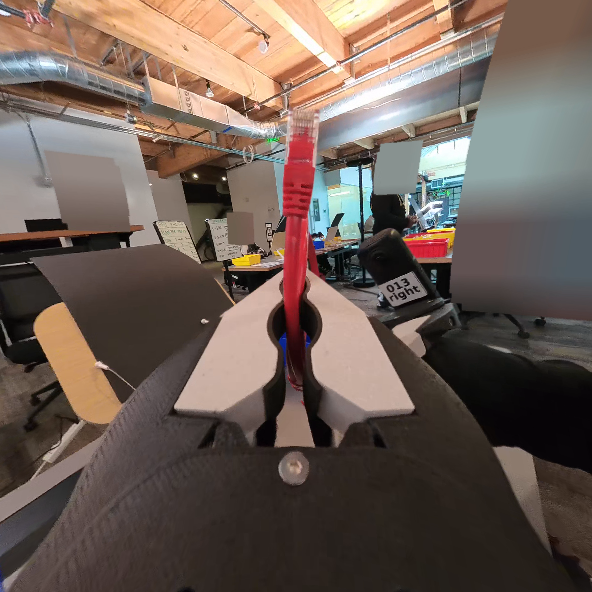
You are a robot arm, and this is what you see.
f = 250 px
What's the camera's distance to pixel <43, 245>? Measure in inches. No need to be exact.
53 inches
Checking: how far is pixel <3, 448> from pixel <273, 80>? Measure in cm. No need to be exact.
533 centimetres
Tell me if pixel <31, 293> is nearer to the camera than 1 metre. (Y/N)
N
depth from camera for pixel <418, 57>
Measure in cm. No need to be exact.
298 centimetres
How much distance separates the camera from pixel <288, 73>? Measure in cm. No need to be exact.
395 centimetres
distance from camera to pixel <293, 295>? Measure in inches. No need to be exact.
4 inches
